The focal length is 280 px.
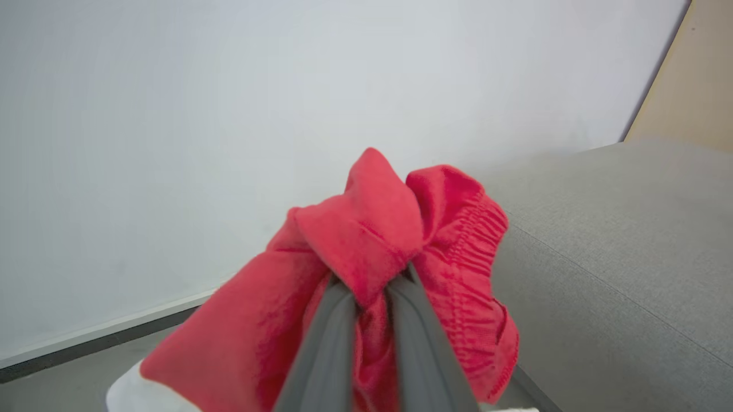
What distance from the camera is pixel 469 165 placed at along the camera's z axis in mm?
879

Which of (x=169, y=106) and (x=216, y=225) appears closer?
(x=169, y=106)

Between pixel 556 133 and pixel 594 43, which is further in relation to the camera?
pixel 556 133

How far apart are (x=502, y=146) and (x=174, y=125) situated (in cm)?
89.3

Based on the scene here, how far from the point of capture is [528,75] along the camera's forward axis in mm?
797

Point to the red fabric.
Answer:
[366,246]

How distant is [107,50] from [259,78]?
208mm

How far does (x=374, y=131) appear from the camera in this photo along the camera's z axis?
0.646 meters

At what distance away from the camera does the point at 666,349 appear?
0.316m

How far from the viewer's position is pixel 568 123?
3.418 feet

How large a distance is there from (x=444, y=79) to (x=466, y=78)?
0.072m

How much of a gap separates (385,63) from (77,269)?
0.705 meters

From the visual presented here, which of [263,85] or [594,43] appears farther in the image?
[594,43]

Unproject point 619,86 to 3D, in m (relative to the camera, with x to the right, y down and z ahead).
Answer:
(1.045, -0.548, 1.104)

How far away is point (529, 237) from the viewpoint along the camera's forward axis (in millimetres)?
458

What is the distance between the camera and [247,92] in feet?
1.575

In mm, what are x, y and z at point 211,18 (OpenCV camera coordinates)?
(-234, -302, 405)

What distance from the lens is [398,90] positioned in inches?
24.47
